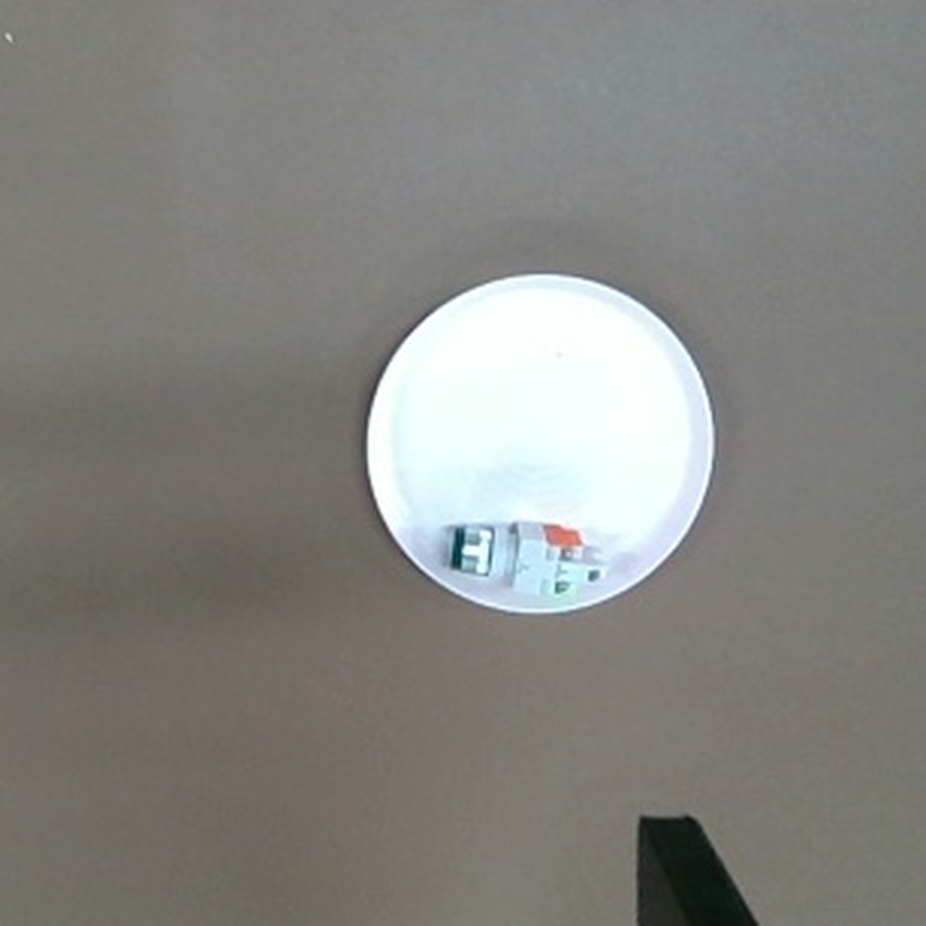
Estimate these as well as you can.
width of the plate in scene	18.5 cm.
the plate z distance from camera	63.1 cm.
